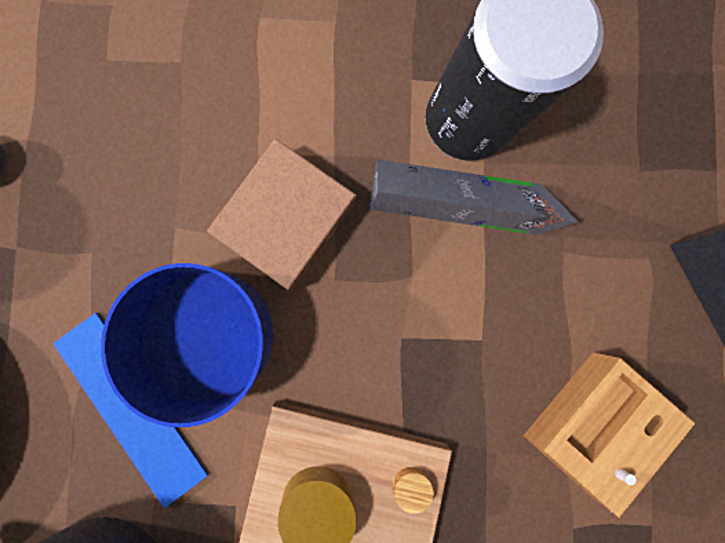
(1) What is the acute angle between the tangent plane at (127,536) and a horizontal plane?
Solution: 83°
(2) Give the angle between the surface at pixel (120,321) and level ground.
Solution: 90°
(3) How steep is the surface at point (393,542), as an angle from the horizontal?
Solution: 0°
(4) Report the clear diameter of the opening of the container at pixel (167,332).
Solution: 7 centimeters
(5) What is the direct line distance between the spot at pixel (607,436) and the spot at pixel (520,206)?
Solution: 13 centimeters
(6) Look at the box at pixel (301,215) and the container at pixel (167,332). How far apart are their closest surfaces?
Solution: 1 centimeter
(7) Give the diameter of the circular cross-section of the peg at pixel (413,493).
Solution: 2 centimeters
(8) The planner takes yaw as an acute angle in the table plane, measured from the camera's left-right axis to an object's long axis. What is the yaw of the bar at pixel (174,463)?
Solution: 53°
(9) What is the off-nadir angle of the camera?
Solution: 4°
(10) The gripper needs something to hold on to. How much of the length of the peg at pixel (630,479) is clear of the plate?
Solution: 1 centimeter
